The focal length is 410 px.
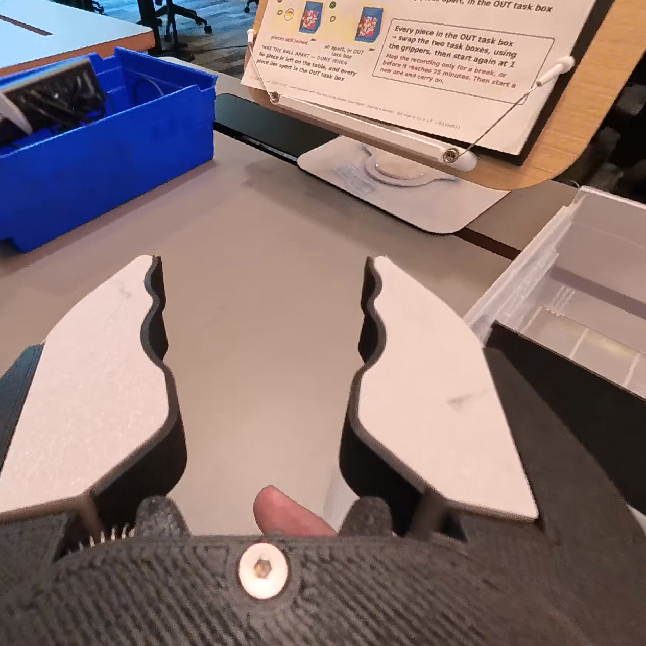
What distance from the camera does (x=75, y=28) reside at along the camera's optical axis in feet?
2.517

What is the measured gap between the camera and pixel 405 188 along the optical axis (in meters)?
0.487

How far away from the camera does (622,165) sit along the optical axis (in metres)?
1.850

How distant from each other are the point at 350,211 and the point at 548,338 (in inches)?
8.77

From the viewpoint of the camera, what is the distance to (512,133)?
0.321 meters

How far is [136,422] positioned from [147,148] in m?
0.438

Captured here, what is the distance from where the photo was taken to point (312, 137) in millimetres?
571

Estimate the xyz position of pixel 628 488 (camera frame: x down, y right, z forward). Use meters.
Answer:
(0.089, 0.165, 0.269)

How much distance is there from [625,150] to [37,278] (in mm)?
2171

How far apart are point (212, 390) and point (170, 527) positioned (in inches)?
9.71

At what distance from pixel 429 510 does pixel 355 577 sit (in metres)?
0.020

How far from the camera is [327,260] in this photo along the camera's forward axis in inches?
15.75

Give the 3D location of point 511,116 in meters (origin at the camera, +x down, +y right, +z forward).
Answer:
(-0.158, 0.138, 0.321)

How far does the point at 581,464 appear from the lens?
0.076 m

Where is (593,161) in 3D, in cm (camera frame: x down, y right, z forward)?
(-70.5, 112.4, 188.7)

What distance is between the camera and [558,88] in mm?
307

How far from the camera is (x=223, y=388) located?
0.978 feet
